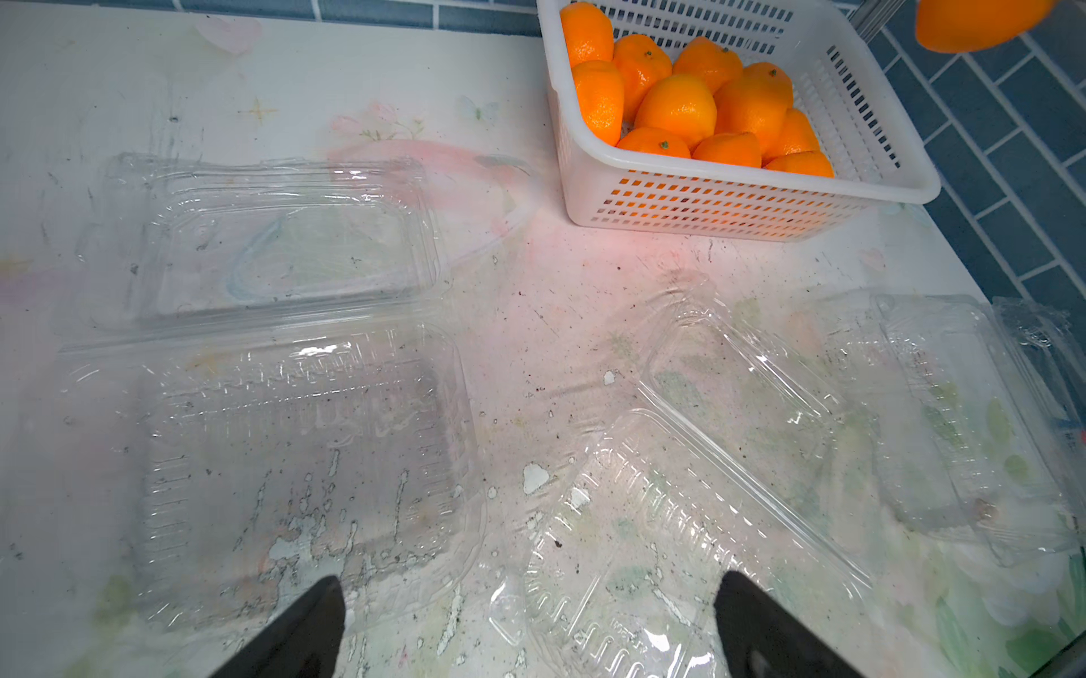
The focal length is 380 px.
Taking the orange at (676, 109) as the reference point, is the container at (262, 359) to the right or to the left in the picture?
left
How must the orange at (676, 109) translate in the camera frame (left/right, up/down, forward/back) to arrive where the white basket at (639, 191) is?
1.7 inches left, 3.3 inches down, 1.4 inches back
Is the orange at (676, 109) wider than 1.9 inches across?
yes
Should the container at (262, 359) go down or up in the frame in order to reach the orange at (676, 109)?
up
